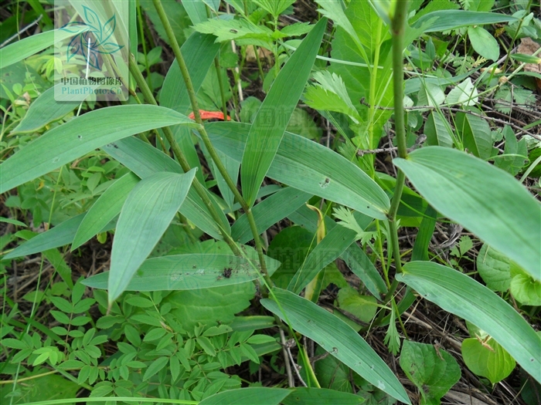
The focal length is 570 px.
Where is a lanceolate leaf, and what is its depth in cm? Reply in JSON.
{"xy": [188, 273], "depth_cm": 37.0}
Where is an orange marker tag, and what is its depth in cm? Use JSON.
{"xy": [209, 115], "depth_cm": 46.6}
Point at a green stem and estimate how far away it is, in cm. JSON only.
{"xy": [183, 158], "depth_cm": 34.7}
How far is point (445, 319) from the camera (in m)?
0.451
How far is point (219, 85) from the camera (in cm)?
52.2
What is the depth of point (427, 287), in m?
0.338
